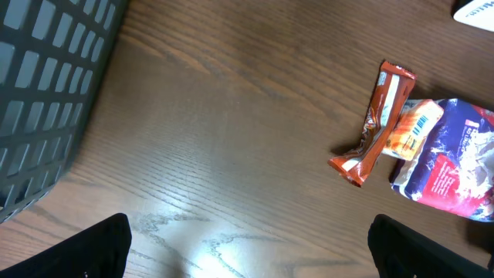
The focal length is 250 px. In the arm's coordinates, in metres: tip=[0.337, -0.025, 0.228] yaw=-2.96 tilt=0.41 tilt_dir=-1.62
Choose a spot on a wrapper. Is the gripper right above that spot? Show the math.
Wrapper: at (444, 180)
Going straight down, the gripper lands at: (229, 153)
Offset right in the picture ≈ 0.256 m
Offset up in the picture ≈ -0.024 m
Picture right, in the arm's axes = (cos(yaw), sin(yaw)) = (cos(-2.96), sin(-2.96)) = (-0.984, -0.181)
Picture up, in the arm's axes = (-sin(yaw), cos(yaw)) = (0.181, -0.984)
Move = offset right × picture right + offset up × picture up = 0.256 × (-0.984, -0.181) + (-0.024) × (0.181, -0.984) = (-0.256, -0.023) m
New position = tip + move = (0.337, -0.025) + (-0.256, -0.023) = (0.081, -0.048) m
Distance to move = √((-0.256)² + (-0.023)²) = 0.257 m
Lined up (within 0.02 m)? 0.257 ≥ 0.02, so no
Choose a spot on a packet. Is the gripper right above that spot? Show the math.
Packet: at (353, 164)
Going straight down, the gripper lands at: (229, 153)
Offset right in the picture ≈ 0.155 m
Offset up in the picture ≈ -0.009 m
Picture right, in the arm's axes = (cos(yaw), sin(yaw)) = (cos(-2.96), sin(-2.96)) = (-0.984, -0.181)
Picture up, in the arm's axes = (-sin(yaw), cos(yaw)) = (0.181, -0.984)
Move = offset right × picture right + offset up × picture up = 0.155 × (-0.984, -0.181) + (-0.009) × (0.181, -0.984) = (-0.154, -0.019) m
New position = tip + move = (0.337, -0.025) + (-0.154, -0.019) = (0.183, -0.044) m
Distance to move = √((-0.154)² + (-0.019)²) = 0.155 m
Lined up (within 0.02 m)? 0.155 ≥ 0.02, so no
